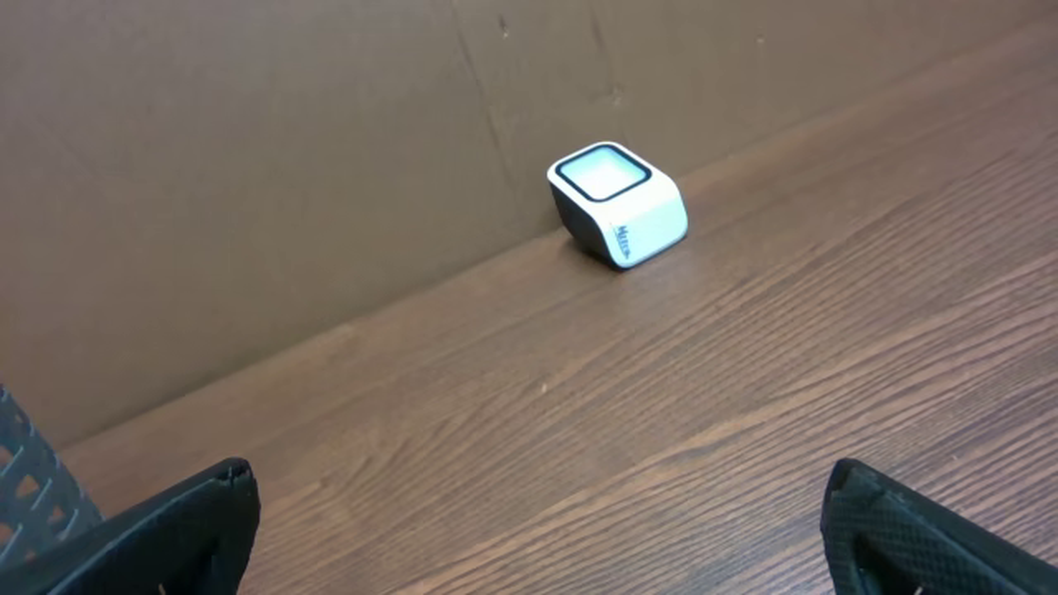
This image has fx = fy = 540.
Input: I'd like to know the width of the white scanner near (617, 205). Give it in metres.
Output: around 0.111 metres
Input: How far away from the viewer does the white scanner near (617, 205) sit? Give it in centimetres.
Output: around 49.3 centimetres
